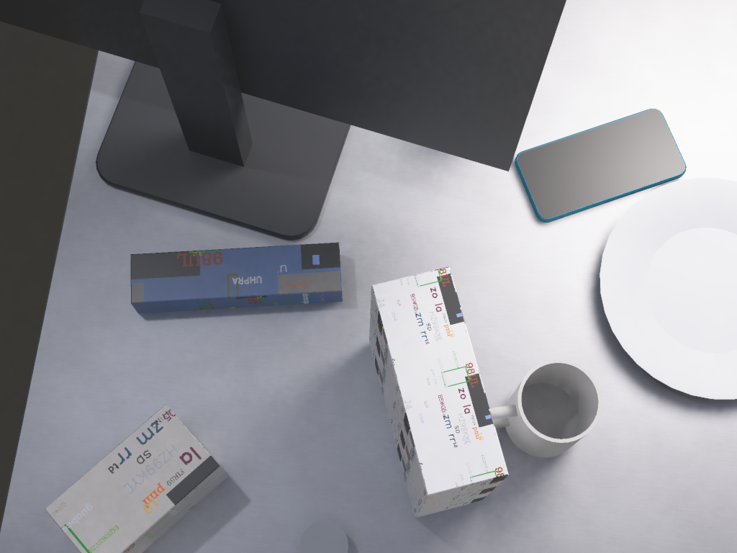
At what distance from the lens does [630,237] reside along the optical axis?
43.91 inches

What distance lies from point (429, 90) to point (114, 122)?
370mm

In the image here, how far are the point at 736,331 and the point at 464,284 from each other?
0.830 ft

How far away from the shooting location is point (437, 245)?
3.694 feet

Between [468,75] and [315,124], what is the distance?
30.2cm

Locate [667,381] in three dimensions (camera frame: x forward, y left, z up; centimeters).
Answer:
(107.4, -26.8, -9.4)

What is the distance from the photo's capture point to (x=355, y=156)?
1150 millimetres

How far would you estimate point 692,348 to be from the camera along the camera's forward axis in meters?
1.097

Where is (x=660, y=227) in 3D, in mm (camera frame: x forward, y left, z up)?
(1123, -274, 46)

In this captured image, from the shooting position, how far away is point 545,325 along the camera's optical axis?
1.105m

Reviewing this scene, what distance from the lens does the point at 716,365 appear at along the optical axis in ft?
3.568

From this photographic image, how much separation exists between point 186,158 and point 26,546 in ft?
1.252

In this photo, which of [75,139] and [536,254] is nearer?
[536,254]

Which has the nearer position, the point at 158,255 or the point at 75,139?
the point at 158,255

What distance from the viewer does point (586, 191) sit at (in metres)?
1.133

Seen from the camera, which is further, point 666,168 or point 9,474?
point 9,474

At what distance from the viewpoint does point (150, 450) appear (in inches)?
39.33
